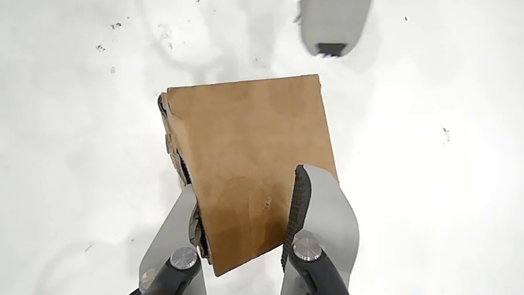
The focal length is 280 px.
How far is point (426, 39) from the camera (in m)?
0.259
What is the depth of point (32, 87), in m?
0.192
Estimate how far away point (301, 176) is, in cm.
11.5
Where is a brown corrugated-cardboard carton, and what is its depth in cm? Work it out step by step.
Location: (238, 141)
Edges: (237, 82), (268, 250)
Span in the image = √((268 - 237)² + (250 - 82)²) = 171 px
Physical span ≈ 7.7 cm
Distance = focal length · physical span / span in the image = 280 · 7.7 / 171 = 12.6 cm
